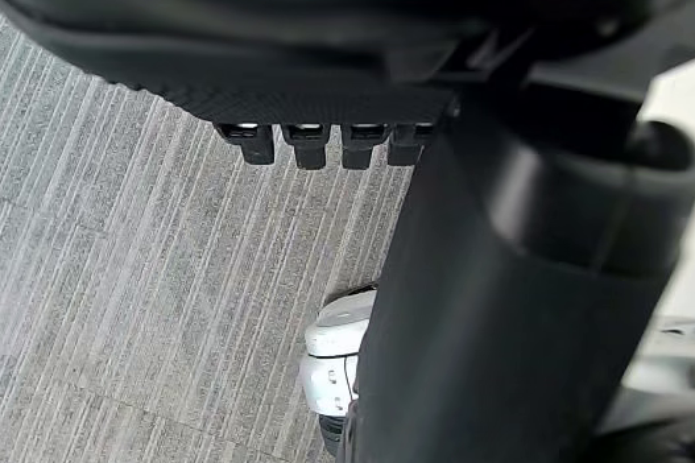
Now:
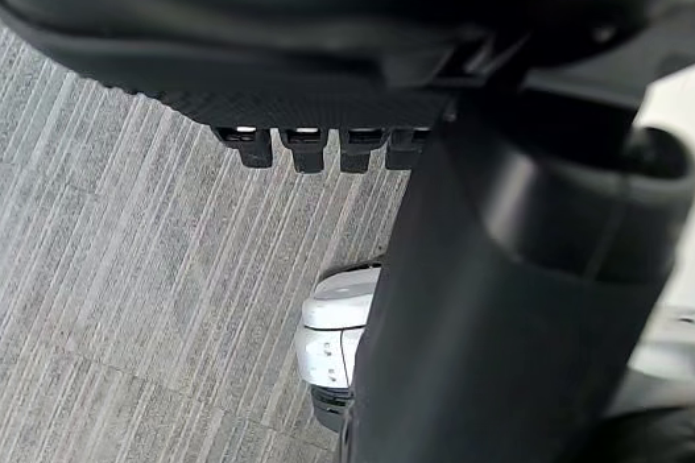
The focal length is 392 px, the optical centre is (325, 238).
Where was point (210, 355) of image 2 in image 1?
[219, 386]
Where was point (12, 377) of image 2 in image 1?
[26, 417]
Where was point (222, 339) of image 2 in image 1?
[230, 369]
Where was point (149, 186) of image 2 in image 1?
[155, 221]
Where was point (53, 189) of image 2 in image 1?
[64, 229]
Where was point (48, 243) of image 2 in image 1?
[59, 282]
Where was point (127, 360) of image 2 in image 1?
[137, 395]
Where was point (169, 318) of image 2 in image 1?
[178, 350]
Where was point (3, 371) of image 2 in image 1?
[17, 411]
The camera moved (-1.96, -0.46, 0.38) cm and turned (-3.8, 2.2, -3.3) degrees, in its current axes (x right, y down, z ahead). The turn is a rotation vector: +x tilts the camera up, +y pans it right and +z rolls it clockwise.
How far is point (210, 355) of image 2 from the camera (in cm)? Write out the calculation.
Match in image 1: (219, 386)
Lens distortion: small
With the camera's turn undone = (219, 386) rotated by (3.8, -2.2, 3.3) degrees = (198, 352)
Shift in x = 198 - 210 = -12 px
Pixels from centre = 198 - 325 = -127 px
Depth = (focal length * move right - pixels from centre * move ahead) / shift = (392 * (-1.96) - (-127) * 0.38) / (-12) = (-768.32 - (-48.26)) / (-12) = -720.06 / (-12) = 60.0 cm
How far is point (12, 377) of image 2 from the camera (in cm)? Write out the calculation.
Match in image 1: (26, 417)
Lens distortion: small
With the camera's turn undone = (26, 417) rotated by (3.8, -2.2, 3.3) degrees = (1, 374)
Shift in x = 1 - 12 = -11 px
Pixels from centre = 1 - 325 = -324 px
Depth = (focal length * move right - pixels from centre * move ahead) / shift = (392 * (-1.96) - (-324) * 0.38) / (-11) = (-768.32 - (-123.12)) / (-11) = -645.2 / (-11) = 58.7 cm
